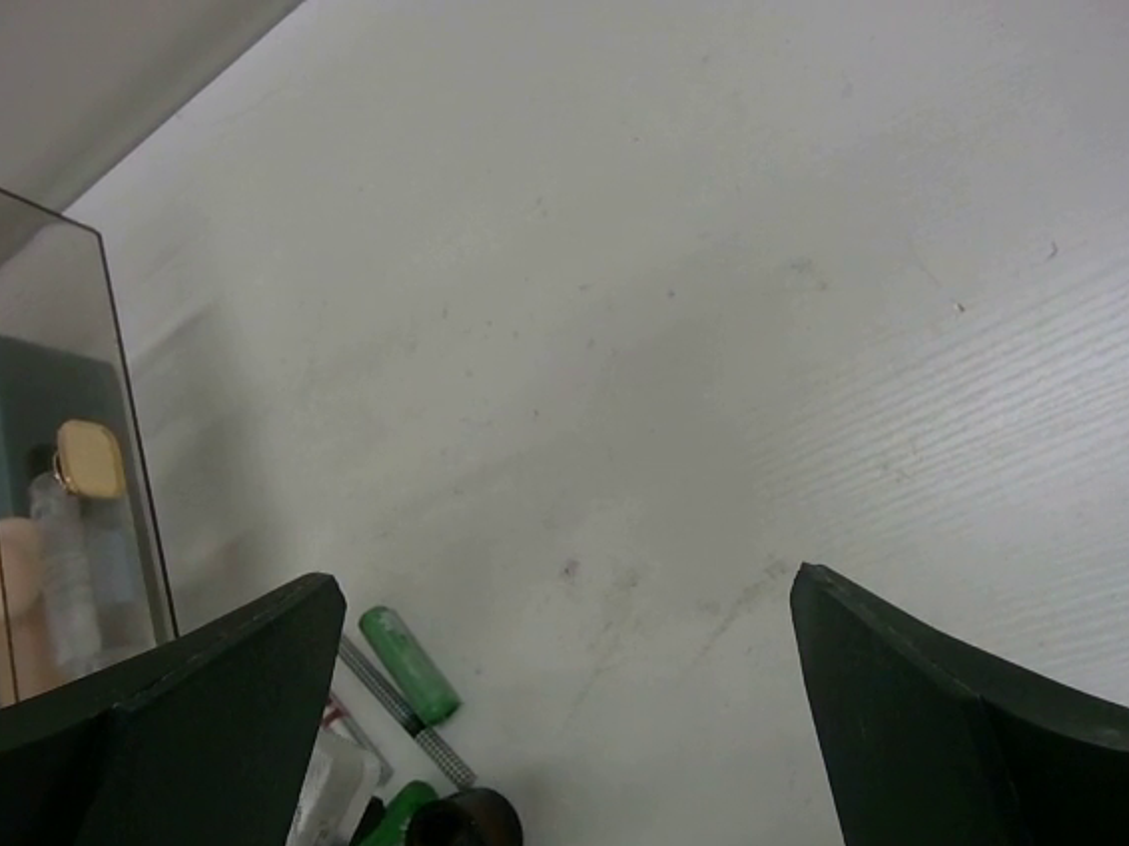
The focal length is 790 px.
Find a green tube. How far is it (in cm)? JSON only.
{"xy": [381, 627], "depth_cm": 39.8}
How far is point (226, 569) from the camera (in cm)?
47.8
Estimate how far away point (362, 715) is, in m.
0.41
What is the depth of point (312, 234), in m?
0.48
